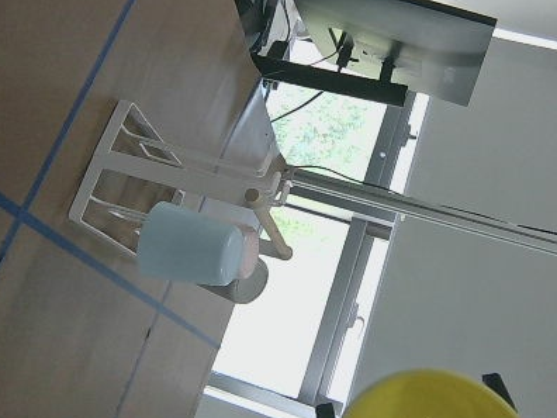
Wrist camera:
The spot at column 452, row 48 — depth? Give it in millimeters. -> Approximately 1005 mm.
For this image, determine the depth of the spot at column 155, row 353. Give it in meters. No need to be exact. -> Approximately 0.98 m.
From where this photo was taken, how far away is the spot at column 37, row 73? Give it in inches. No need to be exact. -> Approximately 21 in.
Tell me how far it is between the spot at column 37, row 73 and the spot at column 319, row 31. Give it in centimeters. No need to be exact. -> Approximately 70 cm.
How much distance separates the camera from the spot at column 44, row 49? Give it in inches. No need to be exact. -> Approximately 21 in.
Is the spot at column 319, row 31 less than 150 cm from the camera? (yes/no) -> Yes.
